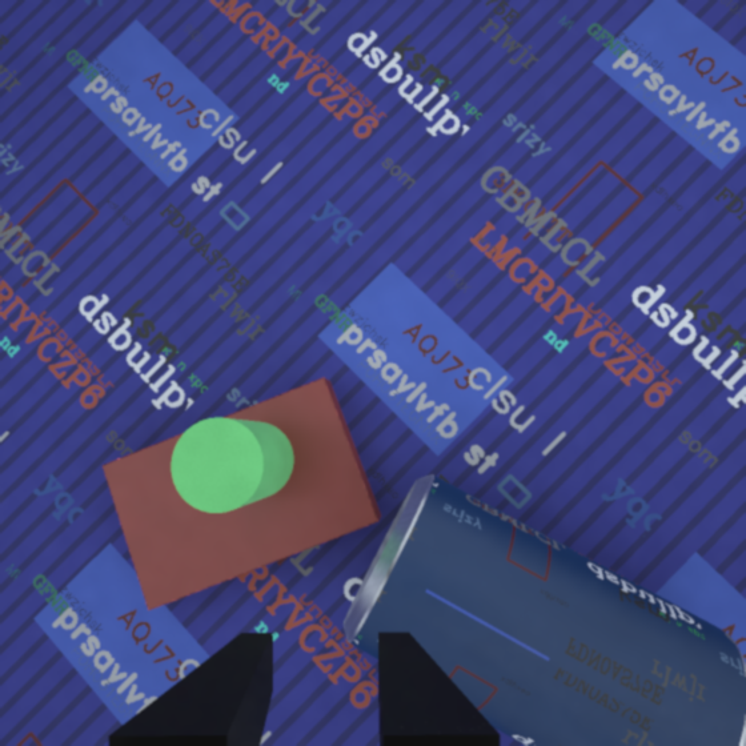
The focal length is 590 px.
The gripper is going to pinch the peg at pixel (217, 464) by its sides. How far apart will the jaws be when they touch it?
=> 3.1 cm.
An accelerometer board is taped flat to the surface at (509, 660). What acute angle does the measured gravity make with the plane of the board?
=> 83 degrees.
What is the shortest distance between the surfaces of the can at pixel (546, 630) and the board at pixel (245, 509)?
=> 0.5 cm.
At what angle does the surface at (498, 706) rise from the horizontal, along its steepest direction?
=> 37 degrees.
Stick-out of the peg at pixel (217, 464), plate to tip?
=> 4.7 cm.
